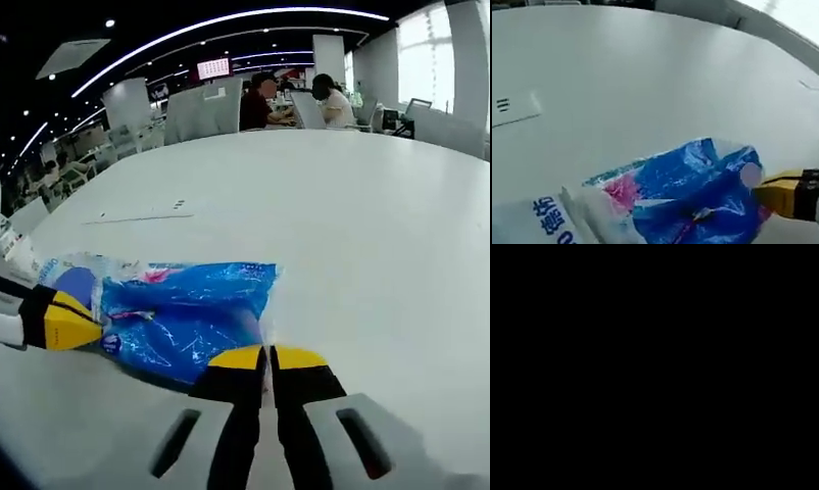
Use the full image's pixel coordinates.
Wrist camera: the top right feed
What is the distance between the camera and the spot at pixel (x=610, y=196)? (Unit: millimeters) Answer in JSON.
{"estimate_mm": 135}

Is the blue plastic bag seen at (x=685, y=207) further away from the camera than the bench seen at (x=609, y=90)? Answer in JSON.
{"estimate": false}

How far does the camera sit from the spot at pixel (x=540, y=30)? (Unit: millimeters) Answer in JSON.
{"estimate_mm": 420}

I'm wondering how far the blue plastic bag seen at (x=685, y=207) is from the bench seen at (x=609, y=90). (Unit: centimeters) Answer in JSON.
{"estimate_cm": 19.2}

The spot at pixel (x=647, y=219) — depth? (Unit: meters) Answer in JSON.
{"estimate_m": 0.122}

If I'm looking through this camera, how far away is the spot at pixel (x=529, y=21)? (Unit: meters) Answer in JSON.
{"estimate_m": 0.463}

